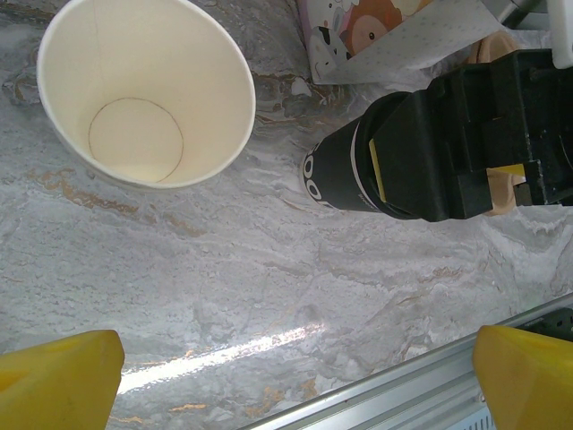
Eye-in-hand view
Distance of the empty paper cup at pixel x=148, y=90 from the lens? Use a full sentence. The range from the camera to the empty paper cup at pixel x=148, y=90 is 23.2 cm.
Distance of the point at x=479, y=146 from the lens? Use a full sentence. The range from the camera to the point at x=479, y=146 is 14.8 cm.
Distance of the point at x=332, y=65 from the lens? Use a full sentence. The range from the camera to the point at x=332, y=65 is 31.0 cm.
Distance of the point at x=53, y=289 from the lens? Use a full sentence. The range from the camera to the point at x=53, y=289 is 23.5 cm.
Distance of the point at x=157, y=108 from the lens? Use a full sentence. The range from the camera to the point at x=157, y=108 is 24.8 cm.
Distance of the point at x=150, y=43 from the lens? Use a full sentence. The range from the camera to the point at x=150, y=43 is 18.4 cm.
